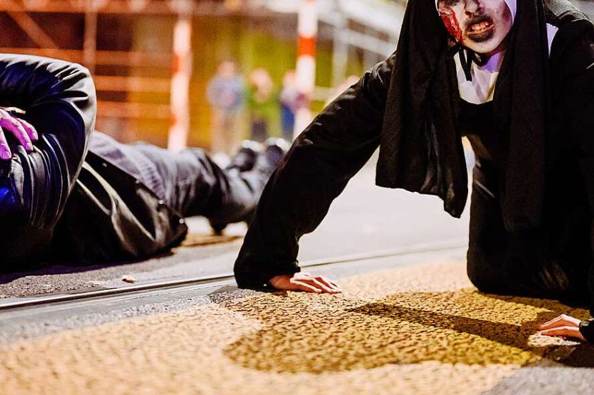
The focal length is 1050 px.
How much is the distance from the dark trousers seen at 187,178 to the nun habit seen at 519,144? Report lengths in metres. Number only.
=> 1.12
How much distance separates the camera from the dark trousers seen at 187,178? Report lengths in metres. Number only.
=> 2.88
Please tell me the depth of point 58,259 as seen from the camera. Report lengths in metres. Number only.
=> 2.55
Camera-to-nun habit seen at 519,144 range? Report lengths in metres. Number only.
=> 2.09
